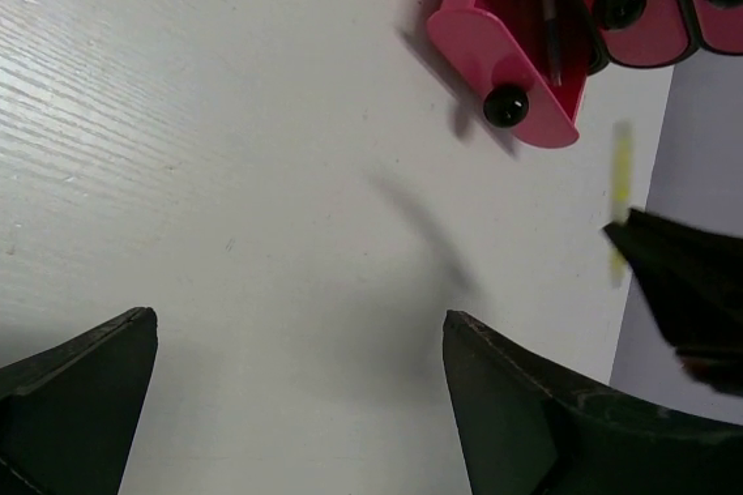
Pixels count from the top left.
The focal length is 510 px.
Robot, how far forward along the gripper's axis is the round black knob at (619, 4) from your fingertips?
24.9 cm
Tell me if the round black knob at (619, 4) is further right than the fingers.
yep
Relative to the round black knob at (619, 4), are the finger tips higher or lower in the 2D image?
lower
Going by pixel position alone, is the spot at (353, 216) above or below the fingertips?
above
